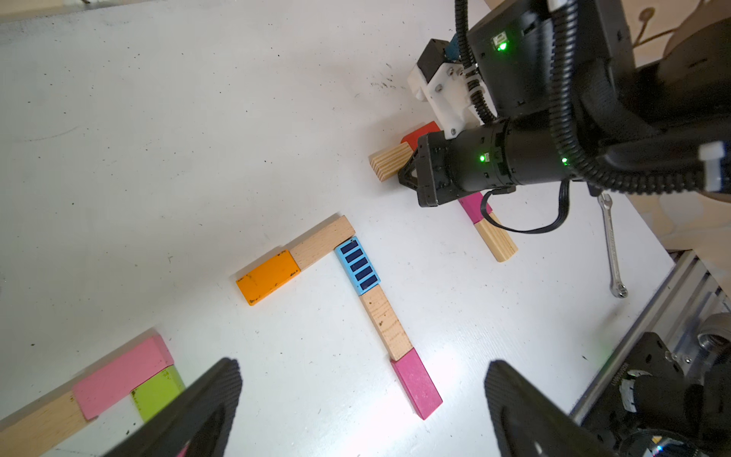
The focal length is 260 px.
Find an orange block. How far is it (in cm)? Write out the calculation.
Pixel: (268, 276)
Edges: (260, 264), (276, 289)
Size in pixels = sqrt((276 - 260)**2 + (289 - 264)**2) = 30 px
Actual size ~ 2.9 cm
Distance = focal length * actual size / size in pixels = 260 * 2.9 / 30 = 25.1 cm
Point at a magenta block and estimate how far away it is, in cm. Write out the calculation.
Pixel: (415, 390)
Edges: (405, 390), (430, 377)
Size in pixels = sqrt((430 - 405)**2 + (390 - 377)**2) = 28 px
Actual size ~ 3.0 cm
Distance = focal length * actual size / size in pixels = 260 * 3.0 / 28 = 27.9 cm
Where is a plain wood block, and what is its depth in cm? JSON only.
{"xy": [385, 323], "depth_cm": 27.7}
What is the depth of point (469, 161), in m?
0.238
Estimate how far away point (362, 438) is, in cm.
25.4
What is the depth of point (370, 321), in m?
0.287
